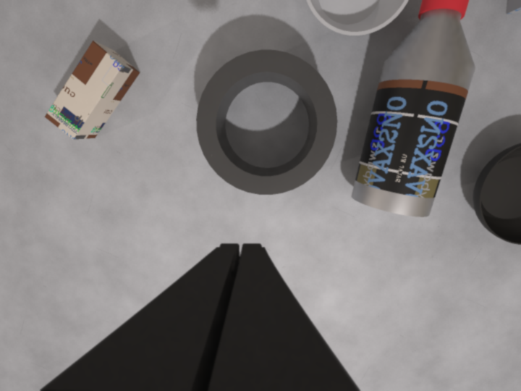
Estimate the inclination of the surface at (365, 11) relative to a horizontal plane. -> approximately 0 degrees
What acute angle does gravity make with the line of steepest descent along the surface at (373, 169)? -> approximately 32 degrees
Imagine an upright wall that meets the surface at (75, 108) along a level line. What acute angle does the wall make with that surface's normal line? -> approximately 0 degrees
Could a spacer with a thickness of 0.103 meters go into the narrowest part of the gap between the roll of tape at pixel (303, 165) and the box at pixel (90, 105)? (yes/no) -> no
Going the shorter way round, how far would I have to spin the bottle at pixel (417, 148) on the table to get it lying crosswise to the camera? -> approximately 81 degrees
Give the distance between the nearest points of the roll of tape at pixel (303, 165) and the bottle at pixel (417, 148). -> approximately 0.029 meters
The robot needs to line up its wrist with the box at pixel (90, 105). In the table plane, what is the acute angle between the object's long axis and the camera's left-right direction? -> approximately 50 degrees
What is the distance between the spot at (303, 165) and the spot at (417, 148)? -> approximately 0.080 meters
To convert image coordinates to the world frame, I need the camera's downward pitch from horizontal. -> approximately 77 degrees
